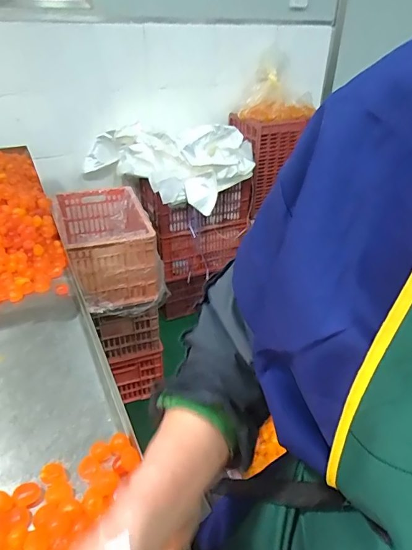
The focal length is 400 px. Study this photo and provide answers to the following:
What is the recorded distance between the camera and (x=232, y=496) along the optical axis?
0.461m

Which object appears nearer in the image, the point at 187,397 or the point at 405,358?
the point at 405,358

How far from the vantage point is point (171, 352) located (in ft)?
6.636

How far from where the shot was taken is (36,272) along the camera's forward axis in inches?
31.95

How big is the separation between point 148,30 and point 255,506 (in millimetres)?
1566

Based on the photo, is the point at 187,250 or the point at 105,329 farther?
the point at 187,250

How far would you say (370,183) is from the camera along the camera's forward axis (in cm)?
23.0

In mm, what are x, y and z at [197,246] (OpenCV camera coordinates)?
(-43, -134, 1890)

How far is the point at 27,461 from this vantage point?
0.489 metres

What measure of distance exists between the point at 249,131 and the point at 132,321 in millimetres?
989

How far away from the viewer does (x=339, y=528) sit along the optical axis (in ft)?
1.108

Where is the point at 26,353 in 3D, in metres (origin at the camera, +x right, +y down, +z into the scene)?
(-0.287, 0.126, 0.633)

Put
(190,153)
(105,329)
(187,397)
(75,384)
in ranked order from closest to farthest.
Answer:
(187,397) < (75,384) < (105,329) < (190,153)

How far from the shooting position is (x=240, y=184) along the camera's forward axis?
70.15 inches

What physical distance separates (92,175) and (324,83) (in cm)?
119.3

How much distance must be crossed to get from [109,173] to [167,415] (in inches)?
62.31

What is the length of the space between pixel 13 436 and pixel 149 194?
142.6 cm

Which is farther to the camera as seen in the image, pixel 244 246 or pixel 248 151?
pixel 248 151

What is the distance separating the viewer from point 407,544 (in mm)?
239

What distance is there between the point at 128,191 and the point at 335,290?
1.427 m

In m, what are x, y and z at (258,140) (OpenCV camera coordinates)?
(0.231, -0.596, 1.753)

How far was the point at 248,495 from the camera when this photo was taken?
0.443 metres

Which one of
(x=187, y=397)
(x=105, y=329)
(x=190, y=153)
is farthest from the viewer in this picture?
(x=190, y=153)
